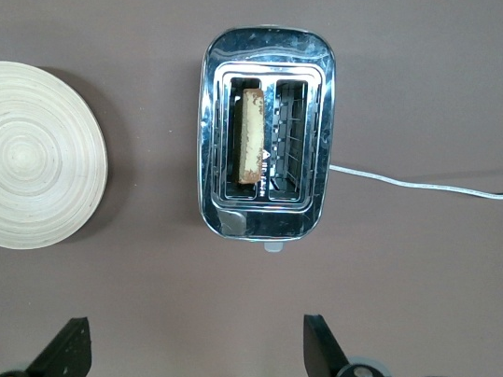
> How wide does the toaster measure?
About 0.156 m
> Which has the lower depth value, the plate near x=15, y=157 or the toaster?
The toaster
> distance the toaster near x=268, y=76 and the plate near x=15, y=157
About 0.447 m
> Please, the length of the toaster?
About 0.245 m
